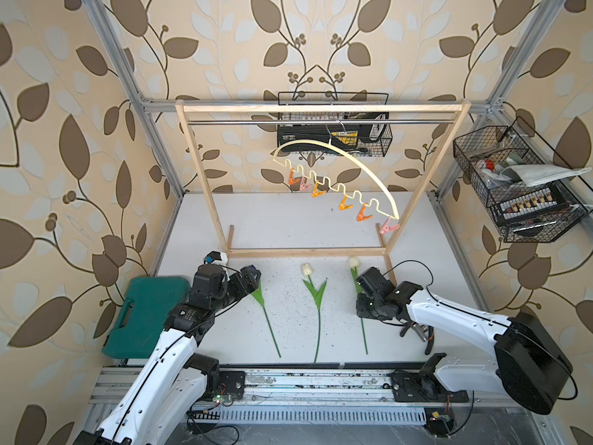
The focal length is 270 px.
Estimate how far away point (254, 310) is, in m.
0.901
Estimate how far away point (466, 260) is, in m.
1.066
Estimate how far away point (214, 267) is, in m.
0.627
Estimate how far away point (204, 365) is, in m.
0.662
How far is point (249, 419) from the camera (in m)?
0.714
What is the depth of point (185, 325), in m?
0.545
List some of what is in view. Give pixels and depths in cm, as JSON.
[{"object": "connector box in basket", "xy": [510, 208], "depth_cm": 71.1}]
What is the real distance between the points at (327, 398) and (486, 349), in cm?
45.3
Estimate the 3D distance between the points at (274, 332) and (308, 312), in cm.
12.8
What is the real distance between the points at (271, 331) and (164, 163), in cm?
79.3
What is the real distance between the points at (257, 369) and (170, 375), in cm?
36.3
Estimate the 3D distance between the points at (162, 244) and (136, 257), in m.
0.164
